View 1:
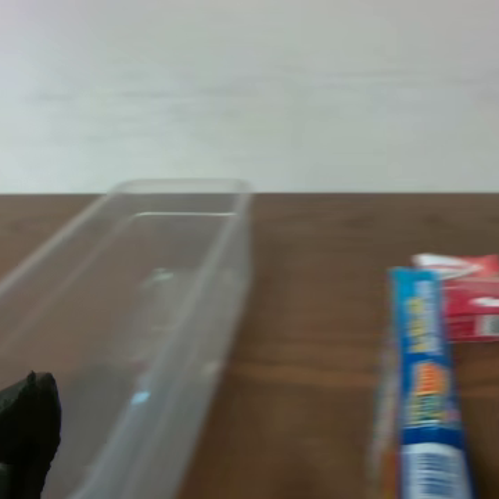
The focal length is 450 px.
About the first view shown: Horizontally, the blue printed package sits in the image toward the right.
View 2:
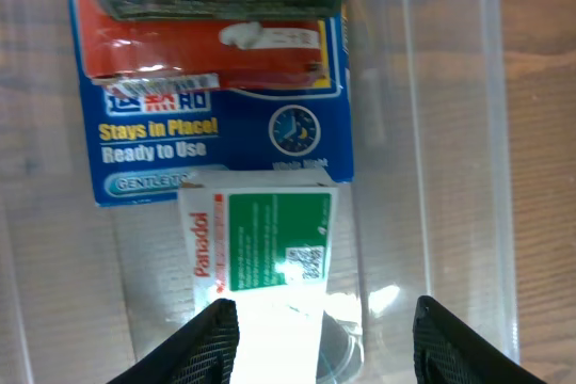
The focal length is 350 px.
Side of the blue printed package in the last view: left.
